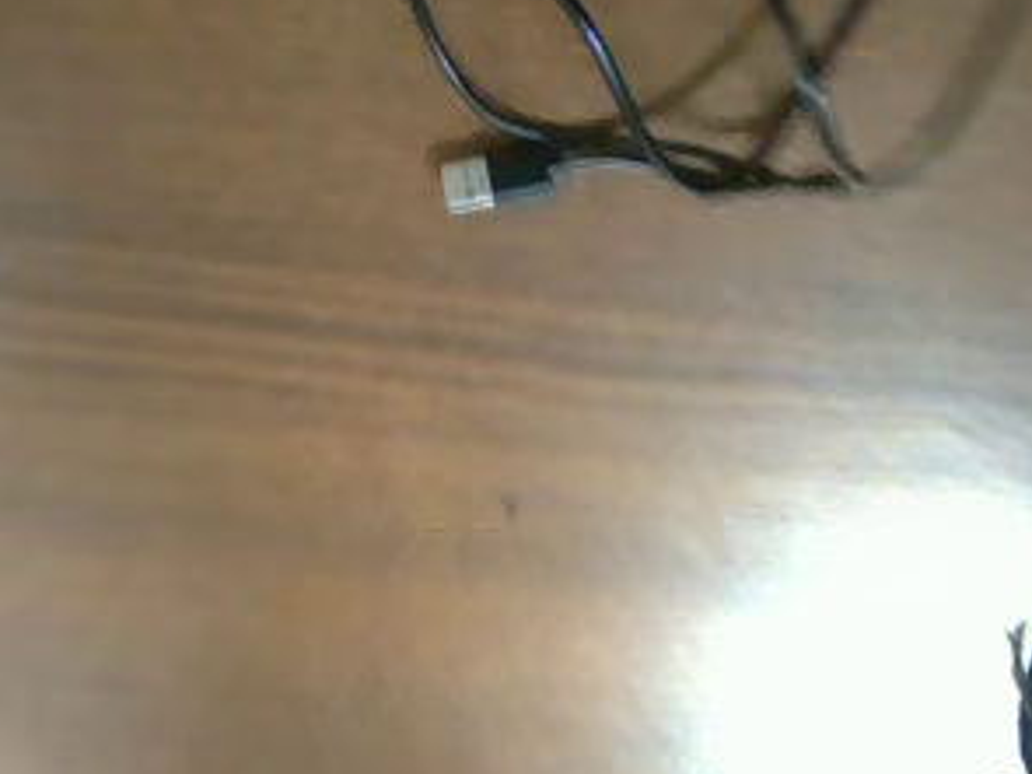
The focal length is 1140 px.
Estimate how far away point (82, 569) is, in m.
0.34
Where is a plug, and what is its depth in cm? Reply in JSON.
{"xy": [495, 180], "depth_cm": 30.0}
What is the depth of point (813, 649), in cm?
33.6
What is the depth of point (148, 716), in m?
0.35
